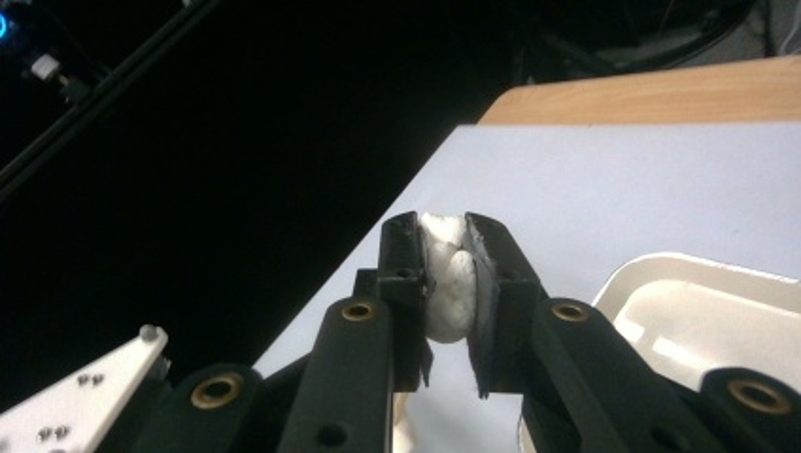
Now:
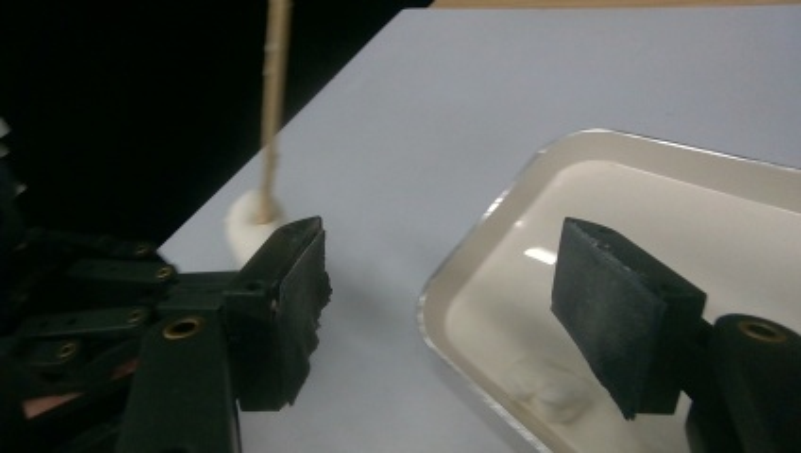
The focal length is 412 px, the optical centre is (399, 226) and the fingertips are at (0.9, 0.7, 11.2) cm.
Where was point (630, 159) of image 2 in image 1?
[703, 280]
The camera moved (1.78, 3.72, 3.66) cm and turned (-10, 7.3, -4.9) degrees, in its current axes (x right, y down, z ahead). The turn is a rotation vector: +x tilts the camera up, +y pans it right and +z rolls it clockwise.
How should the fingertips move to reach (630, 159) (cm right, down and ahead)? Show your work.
Match in image 1: (703, 280)
Lens distortion: small
With the camera's turn undone = (703, 280) rotated by (10, -7.3, 4.9) degrees = (623, 228)
Shift in y = 228 - 159 = 69 px
Pixels from centre = 228 - 226 = 2 px
Depth = (focal length * move down - pixels from centre * move ahead) / shift = (412 * 3.72 - 2 * 3.66) / 69 = (1532.64 - 7.32) / 69 = 1525.32 / 69 = 22.1 cm
Right of the camera = (x - centre x) * depth / focal length = (630 - 399) * 22.1 / 412 = 12.4 cm
Down from the camera = (y - centre y) * depth / focal length = (159 - 226) * 22.1 / 412 = -3.6 cm
From the fingertips = (right, down, depth) - fingertips = (12.4, -3.6, 22.1) - (0.9, 0.7, 11.2) = (11.5, -4.3, 10.9) cm
Would the fingertips close on that exact spot? no
